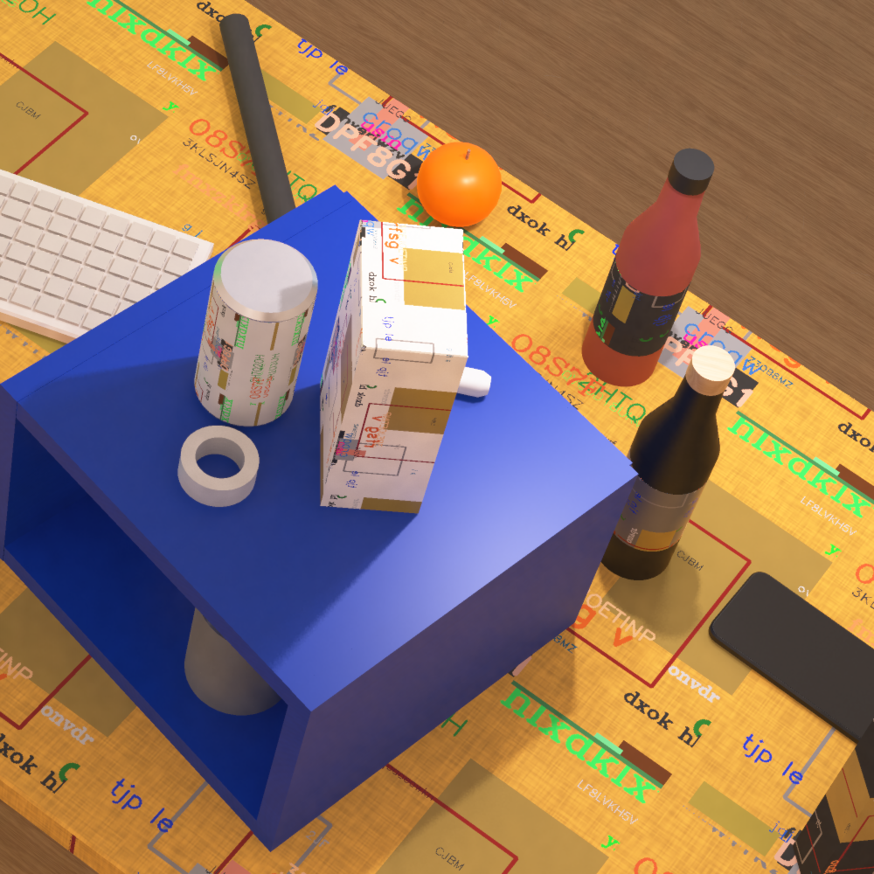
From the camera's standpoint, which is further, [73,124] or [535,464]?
[73,124]

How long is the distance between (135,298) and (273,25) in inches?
13.09

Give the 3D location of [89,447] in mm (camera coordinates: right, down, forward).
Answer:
(-224, 6, 1719)

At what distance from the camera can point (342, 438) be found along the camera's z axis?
5.456 feet

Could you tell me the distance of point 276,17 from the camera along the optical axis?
336.8 cm

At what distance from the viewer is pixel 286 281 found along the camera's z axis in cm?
167.0

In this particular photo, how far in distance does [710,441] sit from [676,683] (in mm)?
190

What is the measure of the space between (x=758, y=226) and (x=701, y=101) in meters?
0.209

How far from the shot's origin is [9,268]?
2013 mm

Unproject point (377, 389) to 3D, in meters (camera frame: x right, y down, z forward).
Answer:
(-0.036, -0.029, 1.622)

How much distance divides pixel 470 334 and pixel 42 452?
303 mm

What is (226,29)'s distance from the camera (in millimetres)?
2190

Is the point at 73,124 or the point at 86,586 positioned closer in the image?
the point at 86,586

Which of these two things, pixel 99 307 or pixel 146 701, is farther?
pixel 99 307

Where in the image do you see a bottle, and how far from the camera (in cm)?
(670, 468), 185.9 cm

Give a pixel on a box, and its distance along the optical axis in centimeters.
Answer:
(391, 366), 160.3 centimeters

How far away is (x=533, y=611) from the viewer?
6.037 feet

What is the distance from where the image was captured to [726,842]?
1859mm

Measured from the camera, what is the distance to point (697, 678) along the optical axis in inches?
76.10
